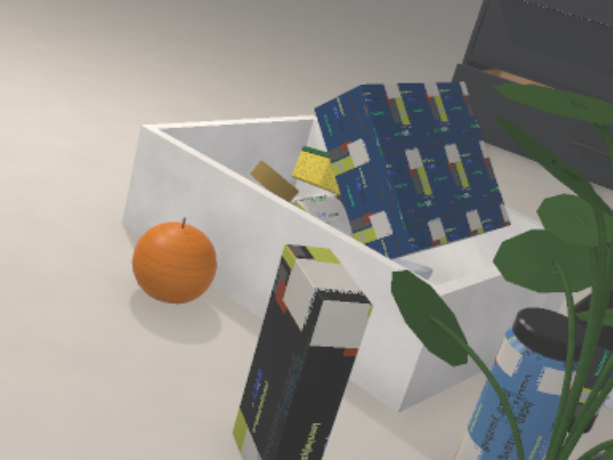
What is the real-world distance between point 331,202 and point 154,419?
1.356ft

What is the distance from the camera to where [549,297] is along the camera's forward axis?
3.121 ft

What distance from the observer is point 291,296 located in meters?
0.602

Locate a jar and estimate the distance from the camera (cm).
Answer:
(532,403), 64.6 cm

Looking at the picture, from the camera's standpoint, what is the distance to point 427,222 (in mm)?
862

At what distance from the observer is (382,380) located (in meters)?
0.785

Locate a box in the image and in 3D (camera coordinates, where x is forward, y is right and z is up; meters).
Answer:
(299, 372), at (0.577, -0.005, -0.094)

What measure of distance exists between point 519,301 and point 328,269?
34.8cm

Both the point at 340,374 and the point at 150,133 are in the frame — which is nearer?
the point at 340,374

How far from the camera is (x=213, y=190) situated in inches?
35.06

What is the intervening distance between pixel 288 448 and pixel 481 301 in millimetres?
283

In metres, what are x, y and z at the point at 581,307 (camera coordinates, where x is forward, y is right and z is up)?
(0.810, 0.248, -0.070)

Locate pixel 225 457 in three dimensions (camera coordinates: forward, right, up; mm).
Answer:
(654, -61, -172)

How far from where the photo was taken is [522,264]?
0.569m

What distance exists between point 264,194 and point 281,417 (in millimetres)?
302

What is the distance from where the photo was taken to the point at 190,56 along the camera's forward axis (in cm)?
187.2

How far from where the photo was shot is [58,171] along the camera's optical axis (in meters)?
1.084
